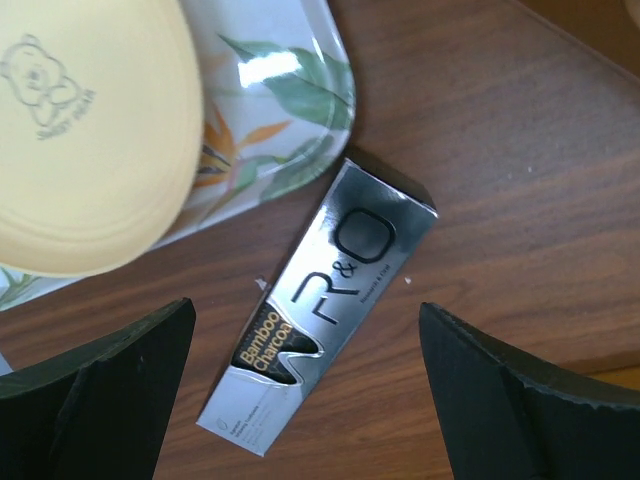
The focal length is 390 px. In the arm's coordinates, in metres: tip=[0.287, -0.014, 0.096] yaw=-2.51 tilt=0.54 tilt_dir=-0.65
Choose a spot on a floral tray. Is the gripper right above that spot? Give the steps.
Floral tray: pixel (274, 62)
Where the gripper would land: (321, 269)
Offset right in the picture ≈ -0.028 m
Offset up in the picture ≈ 0.094 m
Picture right, in the arm's axes = (cos(yaw), sin(yaw)) = (cos(-2.51), sin(-2.51)) = (-0.807, -0.590)
Picture up, in the arm's axes = (-sin(yaw), cos(yaw)) = (0.590, -0.807)
Move = offset right · picture right + offset up · picture up = -0.028 · (-0.807, -0.590) + 0.094 · (0.590, -0.807) = (0.078, -0.059) m
New position = tip + move = (0.287, -0.014) + (0.078, -0.059) = (0.365, -0.073) m
Length of the move = √(0.078² + (-0.059)²) = 0.098 m
Lined up (within 0.02 m)? 0.098 ≥ 0.02, so no
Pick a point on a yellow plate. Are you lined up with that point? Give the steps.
Yellow plate: pixel (101, 89)
Where the gripper would land: (321, 269)
Offset right in the picture ≈ -0.118 m
Offset up in the picture ≈ 0.081 m
Picture right, in the arm's axes = (cos(yaw), sin(yaw)) = (cos(-2.51), sin(-2.51)) = (-0.807, -0.590)
Picture up, in the arm's axes = (-sin(yaw), cos(yaw)) = (0.590, -0.807)
Move = offset right · picture right + offset up · picture up = -0.118 · (-0.807, -0.590) + 0.081 · (0.590, -0.807) = (0.143, 0.004) m
New position = tip + move = (0.287, -0.014) + (0.143, 0.004) = (0.430, -0.010) m
Length of the move = √(0.143² + 0.004²) = 0.143 m
Lined up (within 0.02 m)? 0.143 ≥ 0.02, so no
